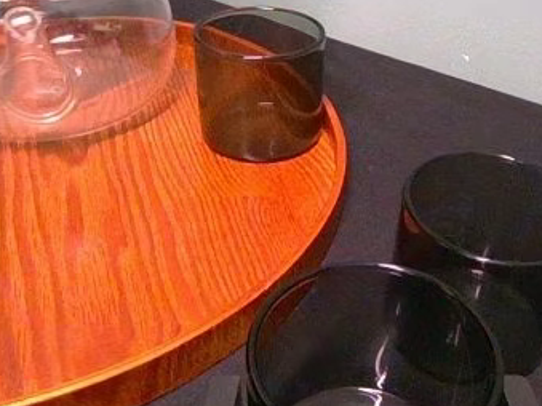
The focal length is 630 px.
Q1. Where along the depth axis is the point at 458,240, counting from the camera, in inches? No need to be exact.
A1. That's 10in.

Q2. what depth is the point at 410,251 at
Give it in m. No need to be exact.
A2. I'd say 0.21m.

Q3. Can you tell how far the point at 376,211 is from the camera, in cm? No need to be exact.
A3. 30cm.

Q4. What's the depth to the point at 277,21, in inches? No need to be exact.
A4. Around 14in.

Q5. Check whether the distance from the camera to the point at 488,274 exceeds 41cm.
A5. No.

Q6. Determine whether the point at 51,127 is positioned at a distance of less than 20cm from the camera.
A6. No.

